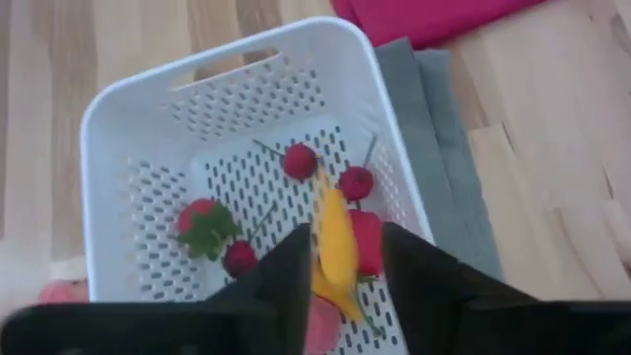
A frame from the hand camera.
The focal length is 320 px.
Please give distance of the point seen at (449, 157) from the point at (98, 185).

Estimated: 20.6 centimetres.

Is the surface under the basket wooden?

Yes, it looks wooden.

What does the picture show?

A dark gripper reaches over a white perforated basket holding red and yellow fruit-like items, with folded grey and red cloths beside it on a wooden surface.

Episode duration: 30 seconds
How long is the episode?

The episode lasts 30 seconds.

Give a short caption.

Gripper above a basket of produce

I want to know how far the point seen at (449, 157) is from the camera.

I'd estimate 21.4 centimetres.

